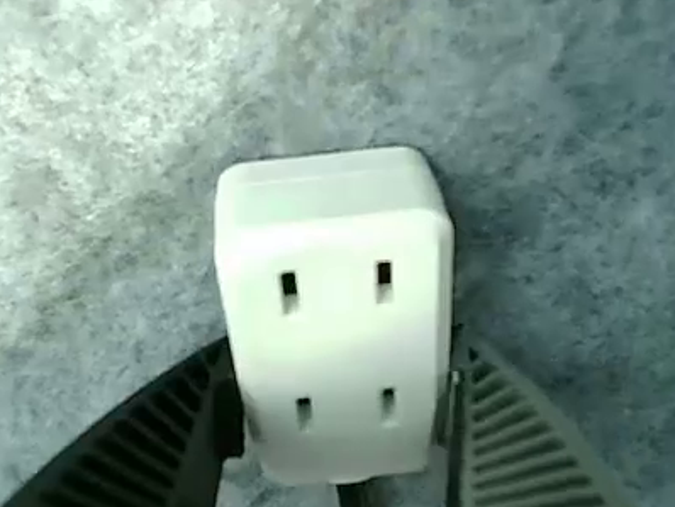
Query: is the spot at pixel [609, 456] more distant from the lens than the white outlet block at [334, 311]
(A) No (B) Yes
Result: (B)
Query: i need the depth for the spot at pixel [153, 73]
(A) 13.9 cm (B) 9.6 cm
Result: (B)
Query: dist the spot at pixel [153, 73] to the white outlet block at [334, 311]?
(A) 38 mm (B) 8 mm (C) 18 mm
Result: (A)
